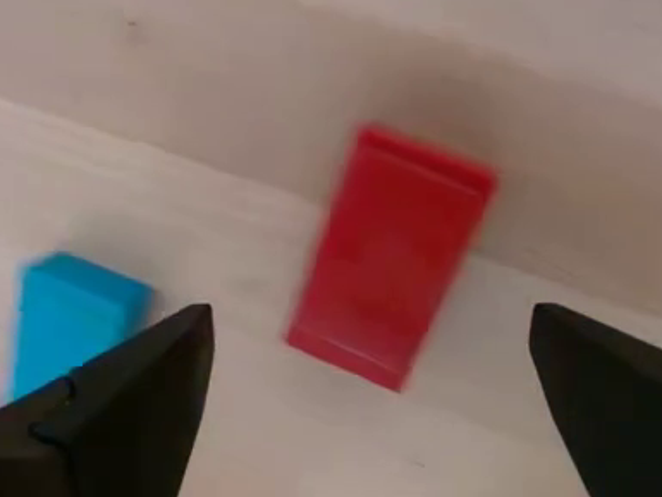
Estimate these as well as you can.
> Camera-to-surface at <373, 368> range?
145 mm
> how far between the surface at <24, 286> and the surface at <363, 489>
120 mm
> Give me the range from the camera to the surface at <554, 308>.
103 mm
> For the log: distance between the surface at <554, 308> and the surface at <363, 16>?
81 mm
